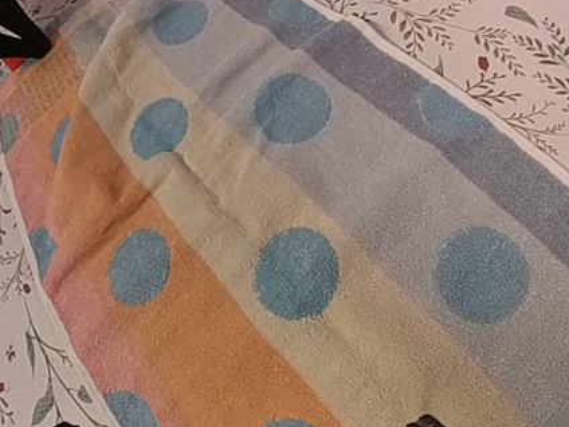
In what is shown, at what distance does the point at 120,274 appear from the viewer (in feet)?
0.811

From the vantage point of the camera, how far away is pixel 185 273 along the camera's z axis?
23.6 centimetres

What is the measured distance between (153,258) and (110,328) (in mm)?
47

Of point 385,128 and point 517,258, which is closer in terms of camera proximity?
point 517,258

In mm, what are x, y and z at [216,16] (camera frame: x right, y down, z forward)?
(-46, -140, 302)

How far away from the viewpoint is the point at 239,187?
0.247 meters

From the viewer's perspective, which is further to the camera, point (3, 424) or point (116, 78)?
point (116, 78)

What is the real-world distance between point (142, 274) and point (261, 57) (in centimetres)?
15.0

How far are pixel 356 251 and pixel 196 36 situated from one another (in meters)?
0.189

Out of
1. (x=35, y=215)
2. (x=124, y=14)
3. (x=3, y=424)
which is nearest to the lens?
(x=3, y=424)

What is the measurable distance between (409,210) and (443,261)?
0.098 feet

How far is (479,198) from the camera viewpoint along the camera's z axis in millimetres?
209

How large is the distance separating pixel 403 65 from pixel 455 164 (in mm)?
68

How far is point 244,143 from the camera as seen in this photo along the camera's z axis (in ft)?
0.840

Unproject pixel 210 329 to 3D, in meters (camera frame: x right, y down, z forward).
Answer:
(-0.037, 0.058, 0.221)

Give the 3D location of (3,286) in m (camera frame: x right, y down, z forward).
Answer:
(-0.193, 0.051, 0.271)

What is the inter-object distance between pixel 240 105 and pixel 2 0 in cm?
23.2

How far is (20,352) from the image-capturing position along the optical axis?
0.813 ft

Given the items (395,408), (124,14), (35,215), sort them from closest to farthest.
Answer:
(395,408)
(35,215)
(124,14)

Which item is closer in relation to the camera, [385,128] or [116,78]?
[385,128]

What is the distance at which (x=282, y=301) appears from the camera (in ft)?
0.712

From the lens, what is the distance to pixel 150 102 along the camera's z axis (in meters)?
0.289

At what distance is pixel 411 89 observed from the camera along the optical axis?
239mm
